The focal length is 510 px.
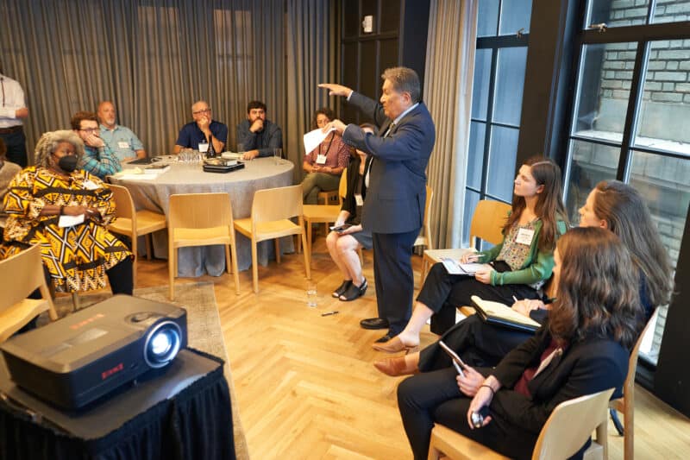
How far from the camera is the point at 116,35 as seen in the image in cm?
533

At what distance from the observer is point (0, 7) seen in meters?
4.94

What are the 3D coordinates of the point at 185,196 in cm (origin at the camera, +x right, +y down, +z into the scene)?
(-110, -23, 348)

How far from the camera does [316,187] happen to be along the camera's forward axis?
15.9 ft

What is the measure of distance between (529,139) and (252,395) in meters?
2.19

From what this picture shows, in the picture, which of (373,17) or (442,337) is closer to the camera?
(442,337)

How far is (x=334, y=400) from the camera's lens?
8.53ft

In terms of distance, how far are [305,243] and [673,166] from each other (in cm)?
255

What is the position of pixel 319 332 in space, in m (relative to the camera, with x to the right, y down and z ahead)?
(-0.17, 0.67, 3.28)

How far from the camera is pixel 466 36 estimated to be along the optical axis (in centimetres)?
380

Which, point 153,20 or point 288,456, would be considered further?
point 153,20

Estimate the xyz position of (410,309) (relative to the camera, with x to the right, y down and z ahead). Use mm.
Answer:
(413, 497, 3166)

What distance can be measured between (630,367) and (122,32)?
5.51 m

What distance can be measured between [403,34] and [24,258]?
325 cm

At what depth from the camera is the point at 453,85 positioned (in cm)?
400

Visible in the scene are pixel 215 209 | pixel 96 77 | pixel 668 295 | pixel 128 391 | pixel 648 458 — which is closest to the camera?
pixel 128 391

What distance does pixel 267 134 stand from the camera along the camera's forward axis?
17.1ft

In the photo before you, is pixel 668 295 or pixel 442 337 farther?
pixel 442 337

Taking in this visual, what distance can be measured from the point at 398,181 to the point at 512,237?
27.0 inches

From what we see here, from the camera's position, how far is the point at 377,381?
2750 mm

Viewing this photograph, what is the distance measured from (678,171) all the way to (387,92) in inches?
59.4

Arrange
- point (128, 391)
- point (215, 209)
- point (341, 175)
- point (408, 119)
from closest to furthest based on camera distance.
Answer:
point (128, 391), point (408, 119), point (215, 209), point (341, 175)

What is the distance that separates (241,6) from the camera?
5.66 meters
